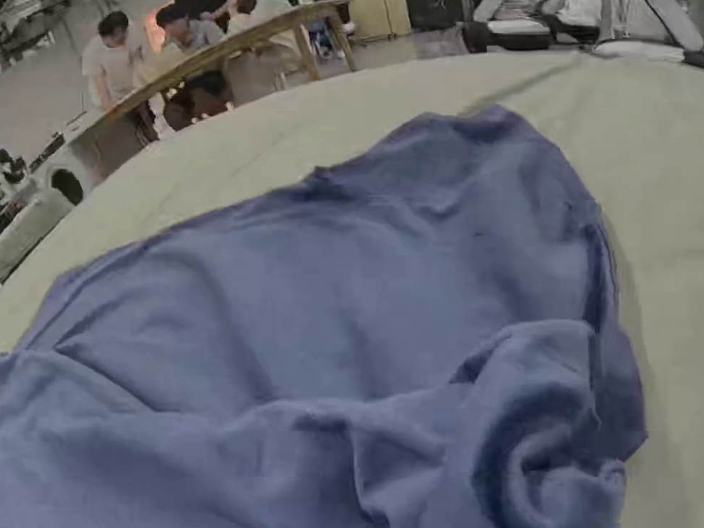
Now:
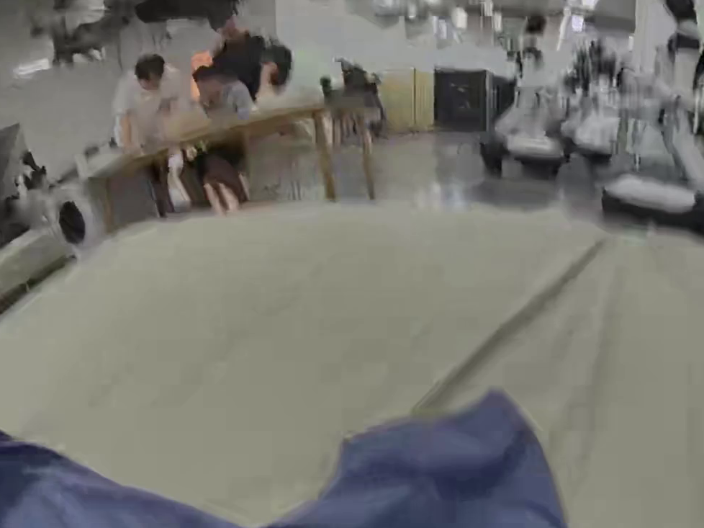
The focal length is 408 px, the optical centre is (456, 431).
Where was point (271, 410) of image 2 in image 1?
[325, 146]
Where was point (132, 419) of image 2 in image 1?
[201, 193]
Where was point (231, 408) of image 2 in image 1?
[290, 156]
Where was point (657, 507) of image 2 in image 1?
[633, 141]
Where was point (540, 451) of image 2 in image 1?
[537, 123]
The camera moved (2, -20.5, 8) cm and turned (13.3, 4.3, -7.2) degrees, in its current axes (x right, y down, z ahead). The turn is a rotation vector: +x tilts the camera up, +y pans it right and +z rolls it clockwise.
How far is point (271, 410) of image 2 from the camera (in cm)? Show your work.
Same point in image 1: (325, 146)
Lens distortion: too large to triangulate
Estimated depth ≈ 30.8 cm
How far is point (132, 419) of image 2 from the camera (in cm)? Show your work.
Same point in image 1: (201, 193)
Lens distortion: too large to triangulate
Estimated depth ≈ 30.2 cm
